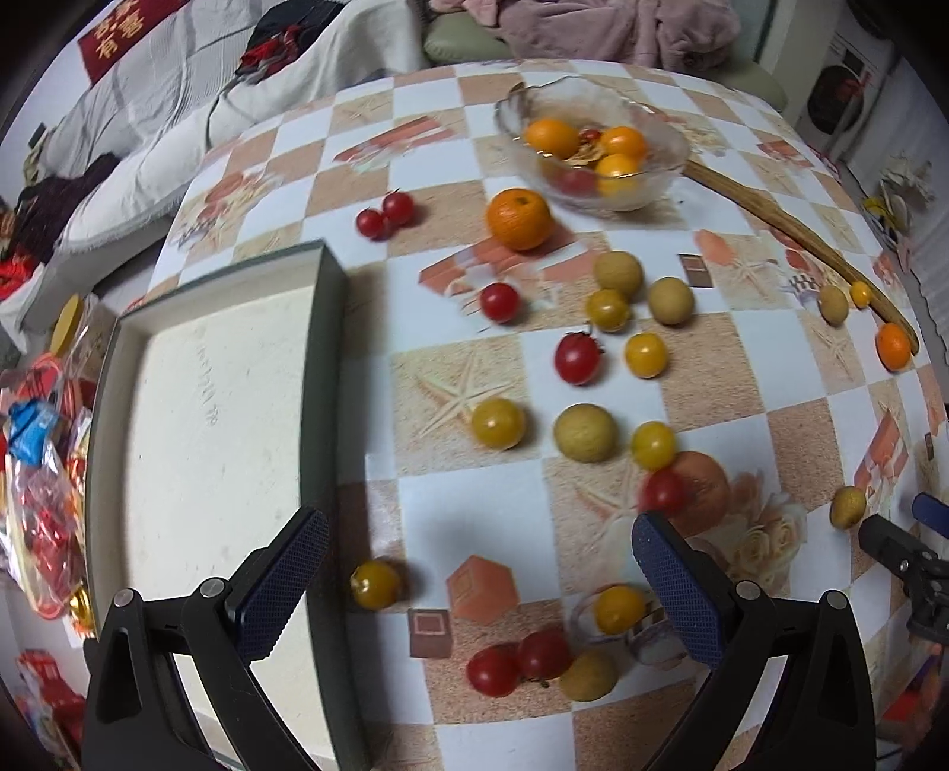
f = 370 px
How wide does the hand have to open to take the yellow cherry tomato near (499,424)?
2.3 cm
how far away is the dull yellow round fruit near (585,429) from the camera in this shot
14.2 cm
What's the length of the vector from the long wooden stick near (749,199) to the yellow cherry tomato near (499,424)?
26.9 cm
From the camera's point of view, which is nearer: the long wooden stick or the yellow cherry tomato near (499,424)?
the yellow cherry tomato
